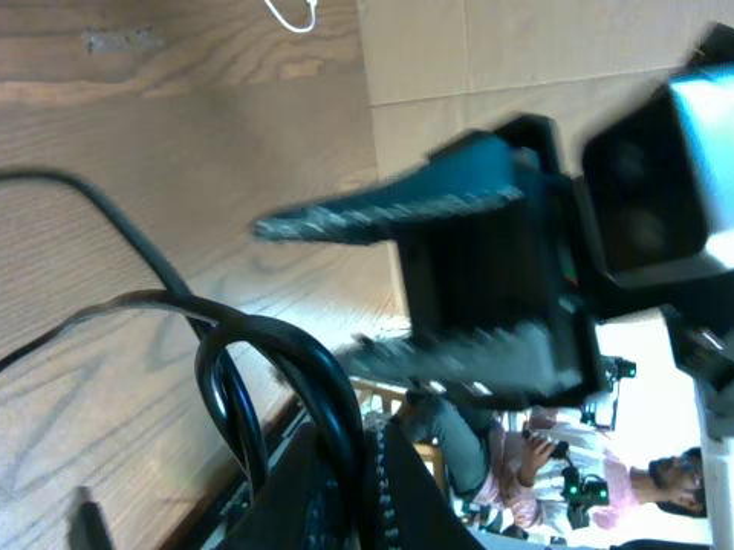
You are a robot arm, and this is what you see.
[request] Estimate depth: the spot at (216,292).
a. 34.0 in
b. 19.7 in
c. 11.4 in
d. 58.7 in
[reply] b
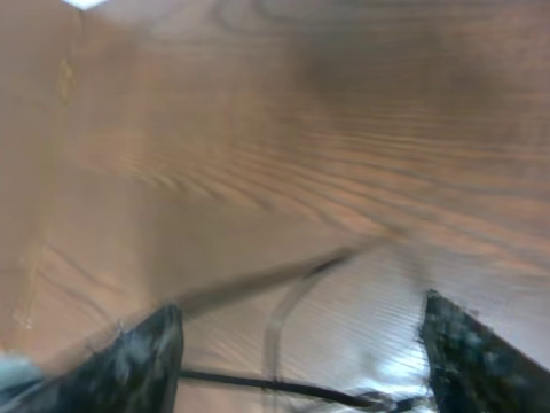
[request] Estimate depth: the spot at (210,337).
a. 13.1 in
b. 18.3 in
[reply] b
